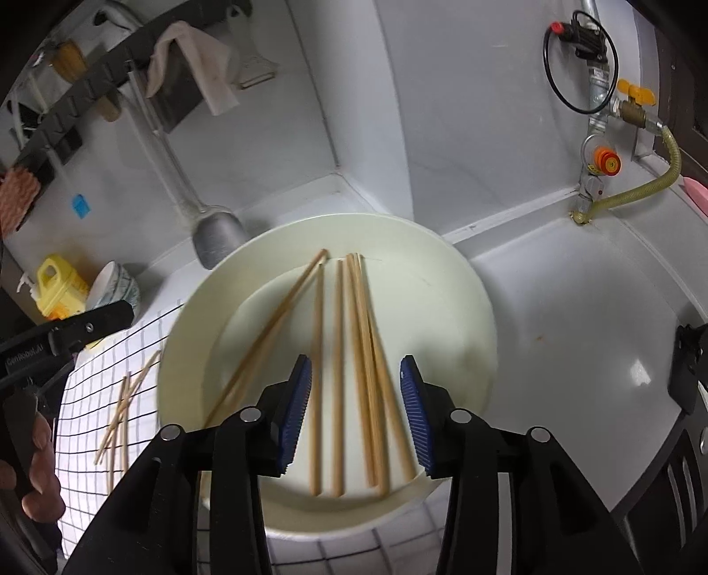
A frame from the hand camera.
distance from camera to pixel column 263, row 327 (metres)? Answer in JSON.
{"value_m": 0.282}
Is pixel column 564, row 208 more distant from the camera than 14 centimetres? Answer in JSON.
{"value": true}
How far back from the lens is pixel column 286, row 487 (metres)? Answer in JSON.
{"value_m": 0.174}
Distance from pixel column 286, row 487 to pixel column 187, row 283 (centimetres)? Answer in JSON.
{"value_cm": 39.0}
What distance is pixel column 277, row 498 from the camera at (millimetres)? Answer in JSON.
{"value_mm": 164}
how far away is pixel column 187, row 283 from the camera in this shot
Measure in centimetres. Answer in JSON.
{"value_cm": 41.9}
